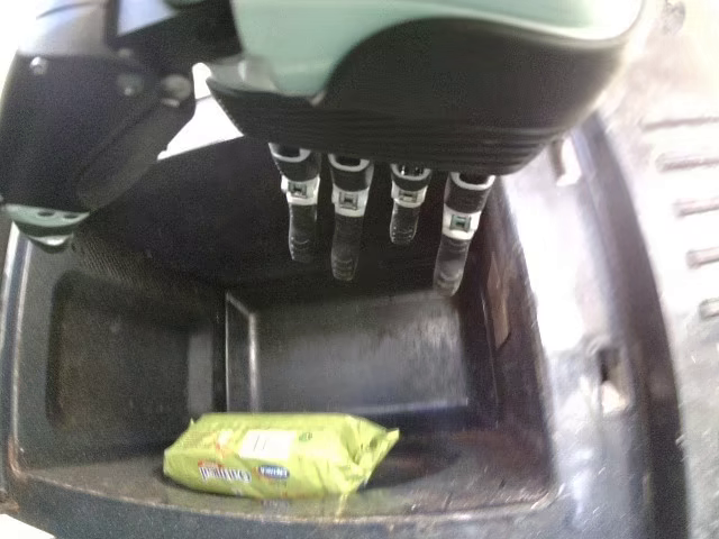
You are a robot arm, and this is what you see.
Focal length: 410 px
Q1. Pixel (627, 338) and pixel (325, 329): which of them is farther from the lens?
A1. Pixel (325, 329).

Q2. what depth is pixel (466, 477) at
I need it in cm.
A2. Approx. 18.5 centimeters.

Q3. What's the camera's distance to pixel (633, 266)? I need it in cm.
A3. Approx. 12.9 centimeters.

